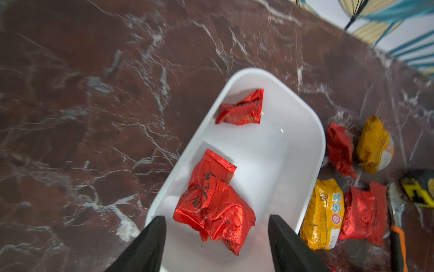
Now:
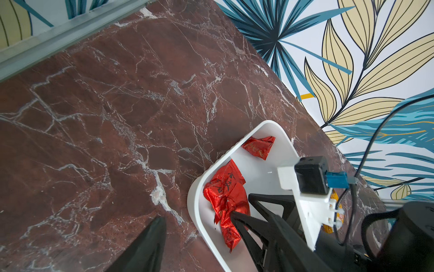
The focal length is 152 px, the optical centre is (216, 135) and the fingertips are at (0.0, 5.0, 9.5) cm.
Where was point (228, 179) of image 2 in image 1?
[204, 184]
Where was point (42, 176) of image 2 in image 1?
out of view
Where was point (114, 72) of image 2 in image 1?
[2, 109]
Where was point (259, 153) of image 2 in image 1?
[247, 119]
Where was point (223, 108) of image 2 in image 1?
[179, 80]
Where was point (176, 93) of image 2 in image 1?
[102, 93]
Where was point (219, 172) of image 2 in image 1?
[194, 175]
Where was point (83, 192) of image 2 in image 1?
[36, 267]
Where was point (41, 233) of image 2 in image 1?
out of view
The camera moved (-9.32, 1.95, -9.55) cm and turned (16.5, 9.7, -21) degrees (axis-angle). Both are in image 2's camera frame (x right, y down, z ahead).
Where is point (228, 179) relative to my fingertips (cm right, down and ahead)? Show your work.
In image 1: (204, 184)
Lens distortion: small
Corrected for the turn = (204, 184) rotated by (-16.5, -9.7, 21) degrees = (145, 227)
Disparity in x = 145 - 228 = -83 px
Pixels from centre = 145 - 216 = -71 px
Depth = (focal length * move right - pixels from centre * move ahead) / disparity = (152 * (-9.32) - (-71) * (-9.55)) / (-83) = (-1416.64 - 678.05) / (-83) = -2094.69 / (-83) = 25.2 cm
Right of the camera: about 1.9 cm
Down from the camera: about 6.9 cm
From the fingertips = (right, down, depth) - fingertips = (1.9, 6.9, 25.2) - (0.0, 5.0, 9.5) = (1.9, 1.9, 15.7) cm
Between the fingers? no
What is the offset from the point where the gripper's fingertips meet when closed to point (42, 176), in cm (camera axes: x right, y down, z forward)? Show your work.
In image 1: out of view, so can't triangulate
Depth: about 17.4 cm
Right of the camera: about -20.0 cm
Down from the camera: about 4.4 cm
From the fingertips = (right, down, depth) - fingertips = (-20.0, 4.4, 17.4) - (0.0, 5.0, 9.5) = (-20.0, -0.6, 7.9) cm
Between the fingers? no
